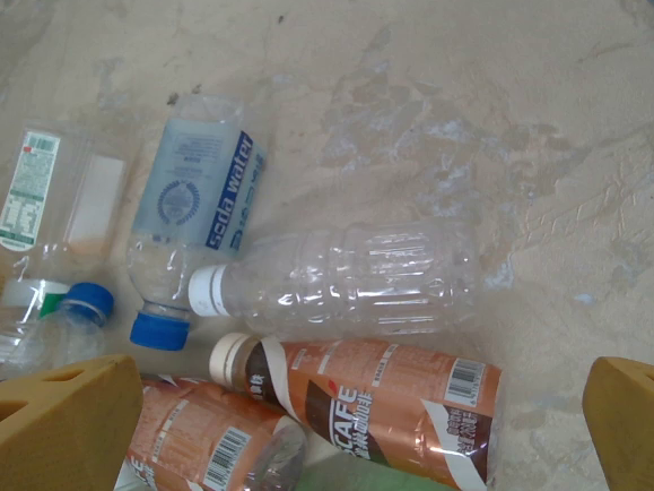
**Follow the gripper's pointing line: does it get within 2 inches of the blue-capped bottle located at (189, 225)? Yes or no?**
No.

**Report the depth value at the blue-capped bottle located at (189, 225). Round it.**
10 inches.

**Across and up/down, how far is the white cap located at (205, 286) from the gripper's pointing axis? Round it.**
The alignment correction needed for the white cap located at (205, 286) in the gripper's frame is 4 inches to the left and 3 inches down.

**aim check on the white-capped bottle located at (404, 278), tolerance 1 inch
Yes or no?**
No.

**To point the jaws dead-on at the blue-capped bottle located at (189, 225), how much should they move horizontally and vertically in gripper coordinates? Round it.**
The alignment correction needed for the blue-capped bottle located at (189, 225) in gripper coordinates is 4 inches to the left and 2 inches down.

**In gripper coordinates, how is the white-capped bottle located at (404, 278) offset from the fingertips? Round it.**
Right: 1 inch / down: 2 inches / forward: 4 inches.

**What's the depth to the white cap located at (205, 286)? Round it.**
10 inches.

